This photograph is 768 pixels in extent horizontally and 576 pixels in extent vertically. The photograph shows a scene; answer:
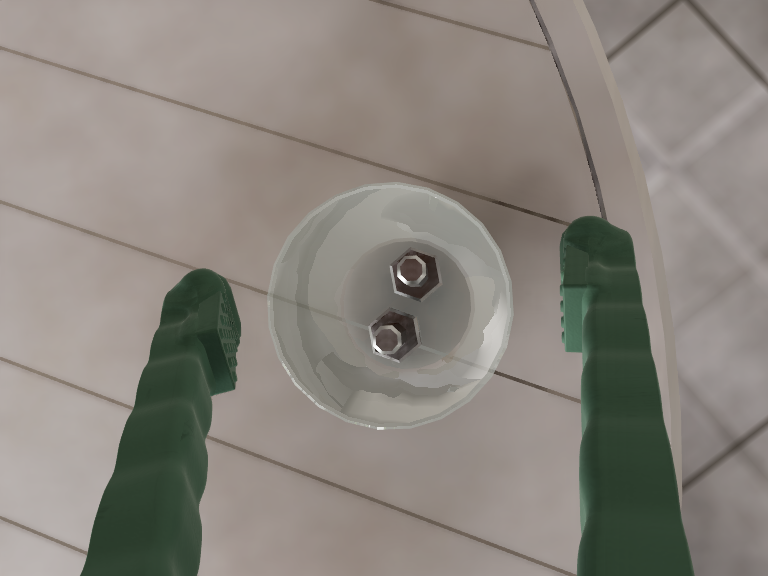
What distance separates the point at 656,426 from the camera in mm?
85

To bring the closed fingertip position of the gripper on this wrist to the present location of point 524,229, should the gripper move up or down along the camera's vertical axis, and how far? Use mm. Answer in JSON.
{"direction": "up", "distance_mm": 20}

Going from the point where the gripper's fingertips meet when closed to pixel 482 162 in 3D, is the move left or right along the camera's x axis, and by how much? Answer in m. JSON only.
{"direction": "right", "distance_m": 0.035}

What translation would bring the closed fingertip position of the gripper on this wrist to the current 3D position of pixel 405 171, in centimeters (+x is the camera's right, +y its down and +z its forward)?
(0.5, -4.3, 5.0)

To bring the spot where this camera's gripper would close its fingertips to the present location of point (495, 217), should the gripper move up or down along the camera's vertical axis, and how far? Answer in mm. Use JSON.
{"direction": "up", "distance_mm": 25}

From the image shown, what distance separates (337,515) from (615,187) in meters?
0.164

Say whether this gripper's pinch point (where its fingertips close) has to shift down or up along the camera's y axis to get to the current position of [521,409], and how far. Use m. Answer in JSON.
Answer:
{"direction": "down", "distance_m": 0.048}

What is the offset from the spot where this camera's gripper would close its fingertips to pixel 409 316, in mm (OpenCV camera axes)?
(6, 13, 39)

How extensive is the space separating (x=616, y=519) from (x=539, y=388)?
0.148 m

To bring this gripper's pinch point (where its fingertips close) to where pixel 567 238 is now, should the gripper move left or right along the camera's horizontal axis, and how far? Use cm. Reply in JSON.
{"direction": "right", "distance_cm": 4.6}

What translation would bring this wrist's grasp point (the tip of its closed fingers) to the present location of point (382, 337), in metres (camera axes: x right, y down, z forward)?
(-0.004, 0.018, 0.011)

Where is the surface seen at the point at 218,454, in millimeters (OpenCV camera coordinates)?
(-66, 66, 228)

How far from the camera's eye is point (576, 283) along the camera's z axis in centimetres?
13.0

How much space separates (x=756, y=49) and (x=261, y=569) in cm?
105.3

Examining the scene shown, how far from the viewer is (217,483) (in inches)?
8.97

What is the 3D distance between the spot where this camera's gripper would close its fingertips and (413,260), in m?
0.014

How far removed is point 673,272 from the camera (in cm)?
90.9

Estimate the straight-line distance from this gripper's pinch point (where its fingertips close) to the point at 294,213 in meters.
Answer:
0.072

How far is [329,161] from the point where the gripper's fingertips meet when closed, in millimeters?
76

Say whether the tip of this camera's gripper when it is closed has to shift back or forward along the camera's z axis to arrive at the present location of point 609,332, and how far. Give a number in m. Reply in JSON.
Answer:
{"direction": "back", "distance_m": 0.062}
